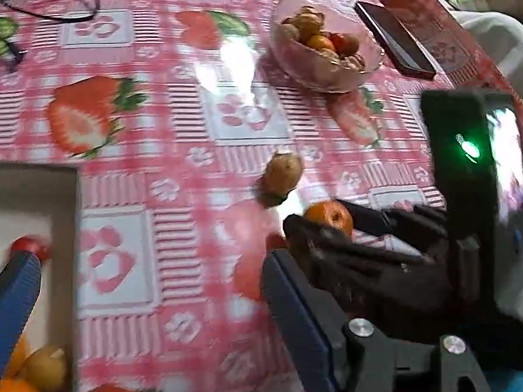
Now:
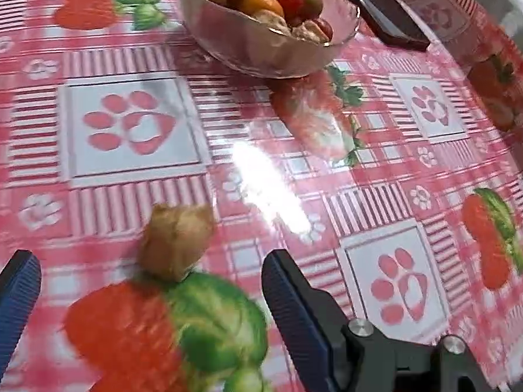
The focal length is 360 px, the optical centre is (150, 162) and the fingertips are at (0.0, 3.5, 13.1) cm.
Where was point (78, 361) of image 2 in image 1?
[231, 241]
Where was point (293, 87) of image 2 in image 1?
[339, 99]
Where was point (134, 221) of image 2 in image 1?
[255, 166]
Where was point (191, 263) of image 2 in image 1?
[291, 189]
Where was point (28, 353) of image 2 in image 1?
[200, 236]
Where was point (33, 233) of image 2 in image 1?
[197, 169]
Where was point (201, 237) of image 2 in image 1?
[298, 174]
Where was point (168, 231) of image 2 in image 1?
[283, 165]
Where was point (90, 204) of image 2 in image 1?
[229, 155]
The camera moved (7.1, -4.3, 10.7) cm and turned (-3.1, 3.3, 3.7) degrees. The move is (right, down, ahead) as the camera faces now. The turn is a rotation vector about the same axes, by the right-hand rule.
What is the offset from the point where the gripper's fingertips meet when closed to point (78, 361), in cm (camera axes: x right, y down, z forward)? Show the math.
Same point in image 1: (231, 241)
Lens distortion: too large to triangulate
Estimated depth ~ 12.6 cm
Right of the camera ~ -2.9 cm
Down from the camera ~ 7.9 cm
Offset = (right, down, depth) - fingertips = (-2.9, 7.9, 12.6) - (0.0, 3.5, 13.1) = (-2.9, 4.4, -0.5) cm
Between the fingers? no
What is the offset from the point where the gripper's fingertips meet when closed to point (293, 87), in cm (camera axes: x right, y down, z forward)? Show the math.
Same point in image 1: (339, 99)
Lens distortion: too large to triangulate
Estimated depth ~ 21.9 cm
Right of the camera ~ 9.4 cm
Down from the camera ~ -4.9 cm
Offset = (right, down, depth) - fingertips = (9.4, -4.9, 21.9) - (0.0, 3.5, 13.1) = (9.4, -8.4, 8.8) cm
Between the fingers? no
